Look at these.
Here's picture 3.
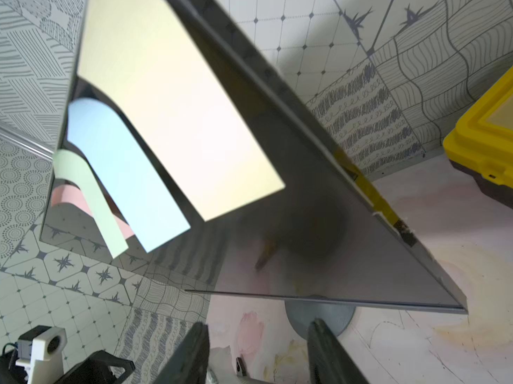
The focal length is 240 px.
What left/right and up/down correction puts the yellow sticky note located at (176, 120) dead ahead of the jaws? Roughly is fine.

It needs 1 inch left and 3 inches up.

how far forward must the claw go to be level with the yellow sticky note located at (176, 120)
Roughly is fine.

The yellow sticky note located at (176, 120): 1 inch.

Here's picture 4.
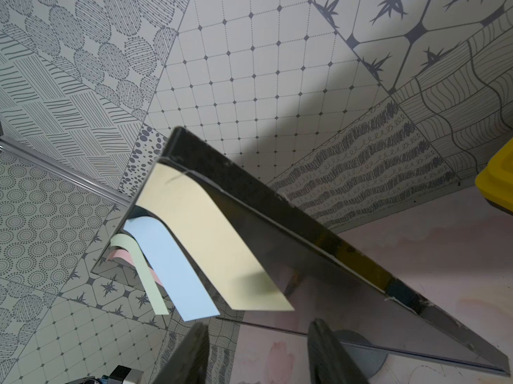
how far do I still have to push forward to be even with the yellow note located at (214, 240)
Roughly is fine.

1 inch forward.

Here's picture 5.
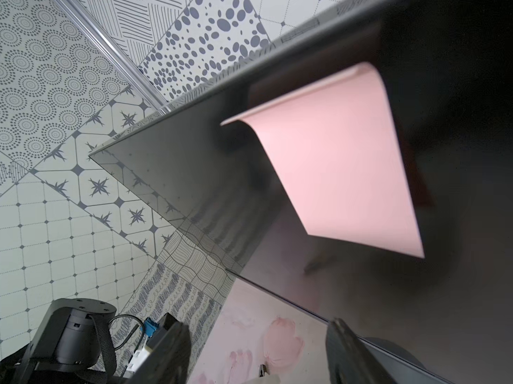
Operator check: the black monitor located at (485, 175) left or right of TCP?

Looks like right.

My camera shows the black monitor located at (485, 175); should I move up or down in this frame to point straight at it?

The gripper should go up.

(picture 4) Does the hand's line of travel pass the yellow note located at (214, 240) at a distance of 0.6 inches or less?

nope

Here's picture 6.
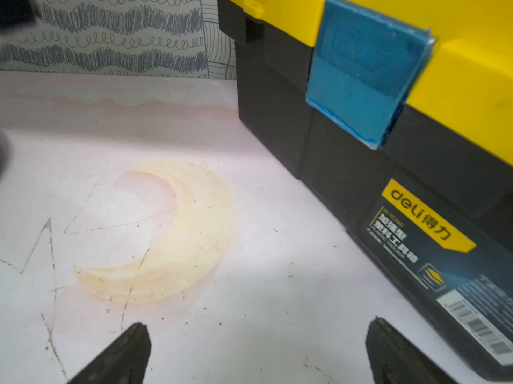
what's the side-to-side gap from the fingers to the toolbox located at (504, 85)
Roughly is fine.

About 4 inches right.

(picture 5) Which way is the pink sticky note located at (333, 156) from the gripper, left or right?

Pretty sure it's right.

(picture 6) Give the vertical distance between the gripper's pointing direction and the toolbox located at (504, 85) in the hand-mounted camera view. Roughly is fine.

Approximately 3 inches up.

